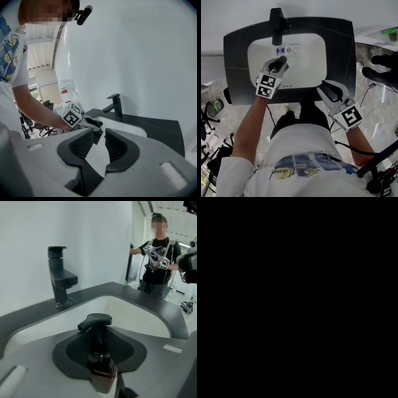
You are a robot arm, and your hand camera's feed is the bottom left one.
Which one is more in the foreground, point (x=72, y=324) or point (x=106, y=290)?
Point (x=72, y=324).

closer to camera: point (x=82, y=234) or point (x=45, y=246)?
Point (x=45, y=246).

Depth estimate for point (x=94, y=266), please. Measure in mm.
About 341 millimetres.

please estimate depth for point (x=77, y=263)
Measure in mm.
About 268 millimetres.

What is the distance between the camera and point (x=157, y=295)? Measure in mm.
About 625 millimetres.

